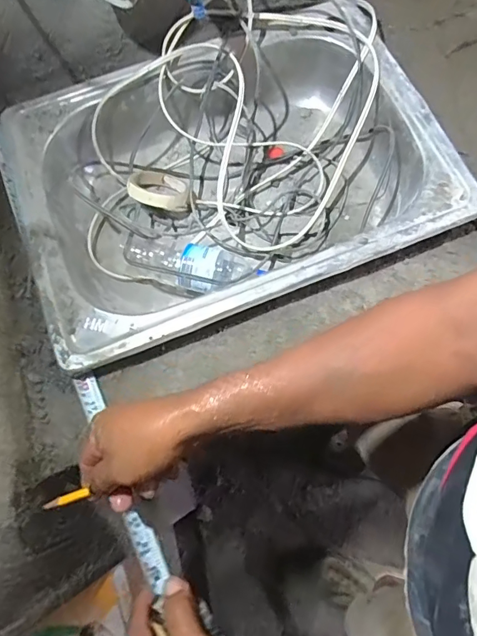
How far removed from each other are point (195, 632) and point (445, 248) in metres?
0.470

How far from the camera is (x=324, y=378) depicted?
1.170 feet

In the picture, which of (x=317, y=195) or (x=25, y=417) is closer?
(x=25, y=417)

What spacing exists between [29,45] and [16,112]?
9.5 centimetres

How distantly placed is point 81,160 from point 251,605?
1.228m

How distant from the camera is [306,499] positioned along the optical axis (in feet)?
4.490

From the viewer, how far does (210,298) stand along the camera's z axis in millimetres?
499

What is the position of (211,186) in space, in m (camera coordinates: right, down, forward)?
(-0.043, -0.210, 0.688)

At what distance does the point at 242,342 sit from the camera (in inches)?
20.33

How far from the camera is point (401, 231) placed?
1.651ft

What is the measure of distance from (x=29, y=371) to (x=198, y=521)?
96.5 cm

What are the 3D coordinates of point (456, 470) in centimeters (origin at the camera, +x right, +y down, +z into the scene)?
(17.2, 11.9, 35.4)

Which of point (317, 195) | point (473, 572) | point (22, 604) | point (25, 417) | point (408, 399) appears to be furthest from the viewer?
point (317, 195)

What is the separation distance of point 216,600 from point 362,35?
137.4cm

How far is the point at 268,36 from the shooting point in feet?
1.993

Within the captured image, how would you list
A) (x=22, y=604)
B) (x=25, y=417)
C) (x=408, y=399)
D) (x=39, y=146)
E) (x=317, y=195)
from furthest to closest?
(x=317, y=195) → (x=39, y=146) → (x=25, y=417) → (x=22, y=604) → (x=408, y=399)

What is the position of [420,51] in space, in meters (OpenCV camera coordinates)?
(0.277, -0.404, 0.630)

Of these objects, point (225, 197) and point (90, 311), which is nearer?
point (90, 311)

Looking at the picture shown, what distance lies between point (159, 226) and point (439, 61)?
494 mm

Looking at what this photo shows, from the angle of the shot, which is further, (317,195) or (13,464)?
(317,195)

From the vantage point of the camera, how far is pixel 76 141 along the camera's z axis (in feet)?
2.010

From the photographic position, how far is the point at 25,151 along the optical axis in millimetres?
575

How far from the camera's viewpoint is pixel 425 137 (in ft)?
1.789
